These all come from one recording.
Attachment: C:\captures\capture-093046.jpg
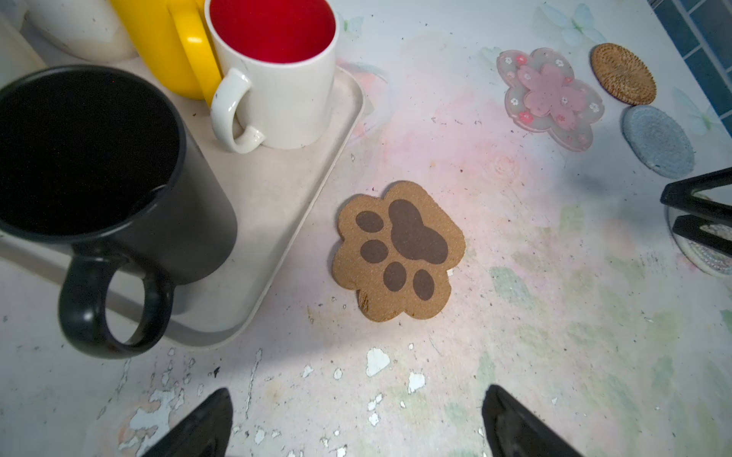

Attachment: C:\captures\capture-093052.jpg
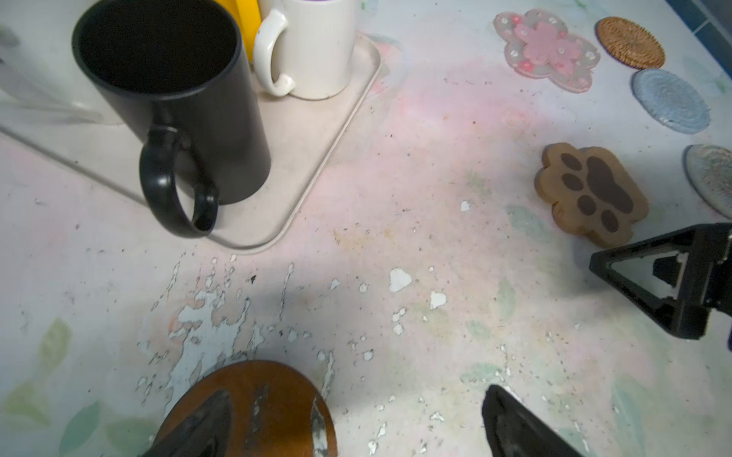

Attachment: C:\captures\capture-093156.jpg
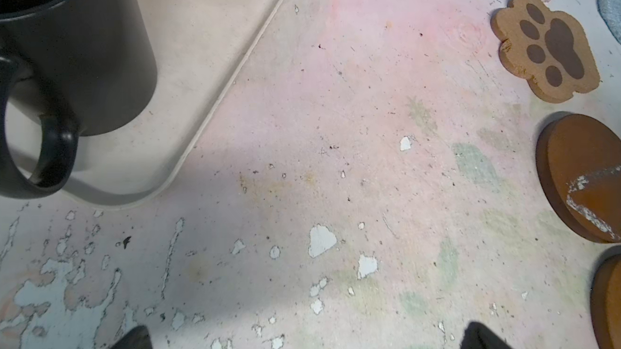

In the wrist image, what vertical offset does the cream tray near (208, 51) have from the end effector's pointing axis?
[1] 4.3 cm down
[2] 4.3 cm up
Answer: 2
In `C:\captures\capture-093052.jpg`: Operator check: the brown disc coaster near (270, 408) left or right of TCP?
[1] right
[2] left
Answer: 2
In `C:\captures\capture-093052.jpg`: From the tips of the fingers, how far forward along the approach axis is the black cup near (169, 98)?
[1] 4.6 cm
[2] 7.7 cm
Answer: 2
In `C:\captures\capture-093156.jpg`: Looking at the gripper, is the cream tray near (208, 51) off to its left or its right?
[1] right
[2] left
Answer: 2
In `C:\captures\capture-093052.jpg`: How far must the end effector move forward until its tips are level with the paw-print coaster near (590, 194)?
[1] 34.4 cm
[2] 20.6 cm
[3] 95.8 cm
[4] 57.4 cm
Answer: 2
